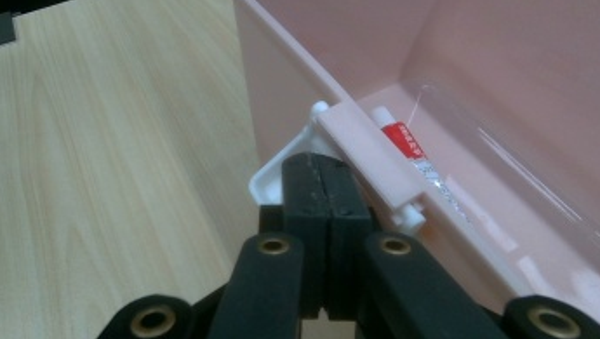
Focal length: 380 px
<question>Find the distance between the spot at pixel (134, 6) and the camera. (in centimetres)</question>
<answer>It's about 32.9 cm away.</answer>
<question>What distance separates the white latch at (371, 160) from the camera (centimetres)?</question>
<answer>The depth is 8.7 cm.</answer>
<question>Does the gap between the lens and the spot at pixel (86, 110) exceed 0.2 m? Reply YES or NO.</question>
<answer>YES</answer>
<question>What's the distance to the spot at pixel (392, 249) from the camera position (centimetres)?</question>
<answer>I'd say 7.2 cm.</answer>
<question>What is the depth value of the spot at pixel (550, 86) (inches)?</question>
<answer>8.5 in or so.</answer>
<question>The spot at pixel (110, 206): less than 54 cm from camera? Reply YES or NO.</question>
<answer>YES</answer>
